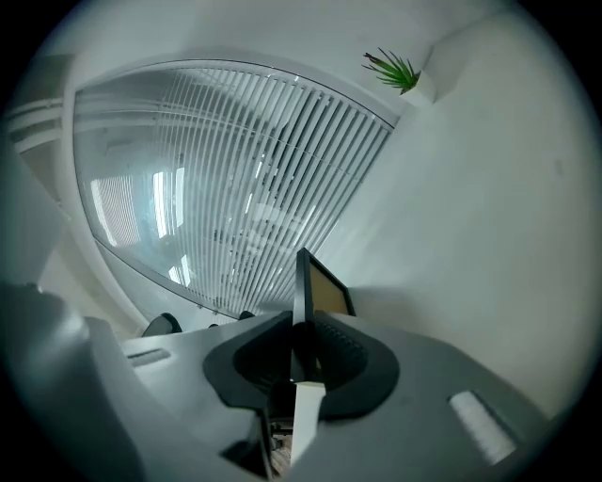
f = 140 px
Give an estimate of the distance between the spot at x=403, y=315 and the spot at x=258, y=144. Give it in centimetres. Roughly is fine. ~44 centimetres
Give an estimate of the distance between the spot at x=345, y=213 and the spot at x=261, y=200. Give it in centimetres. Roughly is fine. ~24 centimetres
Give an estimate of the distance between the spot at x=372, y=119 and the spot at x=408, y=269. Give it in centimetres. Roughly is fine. ~35 centimetres
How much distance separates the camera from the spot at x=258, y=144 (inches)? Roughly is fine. The spot at x=258, y=144 sits about 13 inches away.
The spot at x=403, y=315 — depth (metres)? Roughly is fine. Maybe 0.11 metres.
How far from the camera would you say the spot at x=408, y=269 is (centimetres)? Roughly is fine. Roughly 13 centimetres from the viewpoint.
